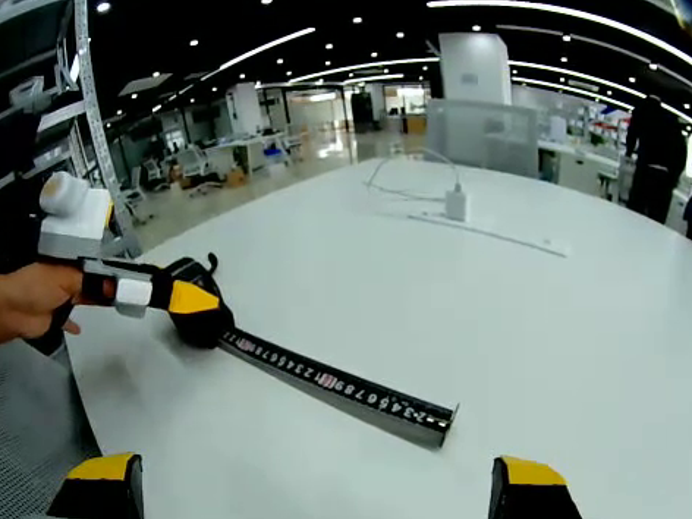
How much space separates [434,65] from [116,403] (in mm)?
5842

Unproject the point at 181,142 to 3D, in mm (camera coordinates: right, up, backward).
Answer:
(-2848, 2193, -4724)

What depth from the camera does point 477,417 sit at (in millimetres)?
200

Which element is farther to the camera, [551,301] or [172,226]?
[172,226]

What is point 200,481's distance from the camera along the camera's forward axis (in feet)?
0.52

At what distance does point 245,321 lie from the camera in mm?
328

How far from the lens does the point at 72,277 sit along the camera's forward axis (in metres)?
0.18

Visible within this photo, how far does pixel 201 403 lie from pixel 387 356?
172 mm

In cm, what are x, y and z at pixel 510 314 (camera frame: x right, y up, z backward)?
(18.3, -5.4, -30.5)

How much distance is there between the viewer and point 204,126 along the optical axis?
4.99m

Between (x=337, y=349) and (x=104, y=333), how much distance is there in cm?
32.7

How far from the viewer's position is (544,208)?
63.0 cm

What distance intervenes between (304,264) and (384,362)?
0.21 m

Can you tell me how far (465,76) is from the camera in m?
3.80

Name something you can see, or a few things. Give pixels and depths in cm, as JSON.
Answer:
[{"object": "blade", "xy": [335, 384], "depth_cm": 22.8}]

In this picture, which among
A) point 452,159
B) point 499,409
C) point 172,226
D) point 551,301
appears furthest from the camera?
point 172,226

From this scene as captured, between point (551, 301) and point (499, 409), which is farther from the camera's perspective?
point (551, 301)

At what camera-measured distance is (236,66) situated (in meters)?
4.49
